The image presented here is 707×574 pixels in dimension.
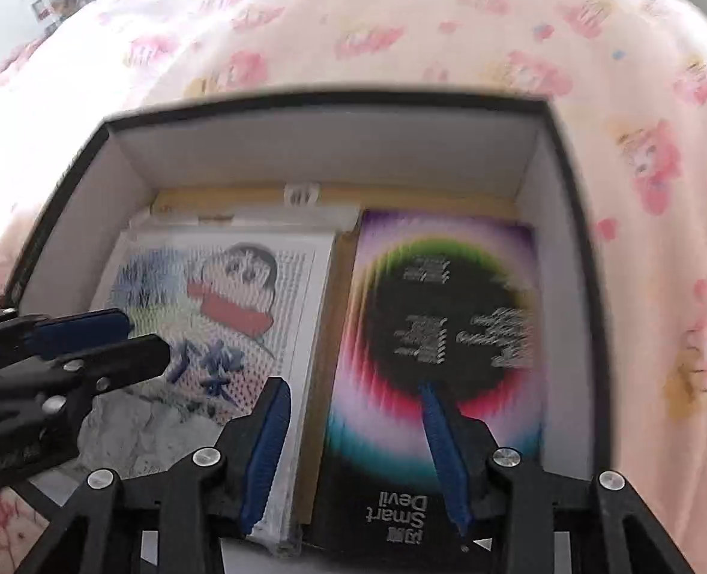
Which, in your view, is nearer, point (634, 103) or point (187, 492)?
point (187, 492)

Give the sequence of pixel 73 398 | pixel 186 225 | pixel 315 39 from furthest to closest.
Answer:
pixel 315 39 > pixel 186 225 > pixel 73 398

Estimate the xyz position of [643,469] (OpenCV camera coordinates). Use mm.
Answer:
(173, 109, 149)

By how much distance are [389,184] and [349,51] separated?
21.5 cm

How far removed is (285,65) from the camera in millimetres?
354

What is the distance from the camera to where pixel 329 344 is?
19.1cm

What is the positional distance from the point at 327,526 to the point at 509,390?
11.0 centimetres

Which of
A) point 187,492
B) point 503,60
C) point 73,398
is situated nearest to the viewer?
point 187,492

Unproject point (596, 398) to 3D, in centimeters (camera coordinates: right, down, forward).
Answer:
(8.4, 3.8, 10.3)

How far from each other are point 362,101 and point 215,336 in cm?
15.6

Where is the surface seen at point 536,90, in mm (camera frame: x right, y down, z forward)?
(175, -189, 288)

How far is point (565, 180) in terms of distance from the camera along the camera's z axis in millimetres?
144

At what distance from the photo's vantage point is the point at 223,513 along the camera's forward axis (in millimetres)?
62

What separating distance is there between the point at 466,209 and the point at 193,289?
0.607 feet

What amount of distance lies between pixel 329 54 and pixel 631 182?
0.33 m

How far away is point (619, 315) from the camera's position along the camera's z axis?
0.632 feet

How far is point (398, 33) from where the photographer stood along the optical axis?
35.8 centimetres

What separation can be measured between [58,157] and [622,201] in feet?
2.00

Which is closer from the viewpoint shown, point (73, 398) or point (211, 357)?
point (73, 398)

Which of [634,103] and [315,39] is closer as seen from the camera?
[634,103]

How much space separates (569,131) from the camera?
0.854ft

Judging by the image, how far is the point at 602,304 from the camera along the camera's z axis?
0.11 meters

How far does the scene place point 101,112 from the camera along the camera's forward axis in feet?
1.17
